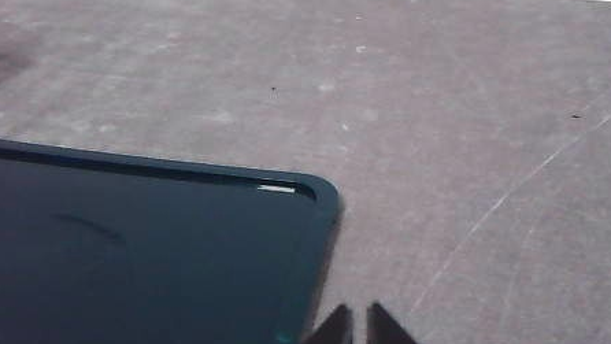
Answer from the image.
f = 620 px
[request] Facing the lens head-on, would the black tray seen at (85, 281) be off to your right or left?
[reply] Right.
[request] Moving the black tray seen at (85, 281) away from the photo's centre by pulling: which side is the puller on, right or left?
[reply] Left.
